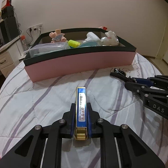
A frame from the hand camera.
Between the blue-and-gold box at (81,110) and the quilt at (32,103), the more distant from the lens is the quilt.
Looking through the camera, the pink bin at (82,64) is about 7 inches away.
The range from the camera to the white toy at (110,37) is 8 inches.
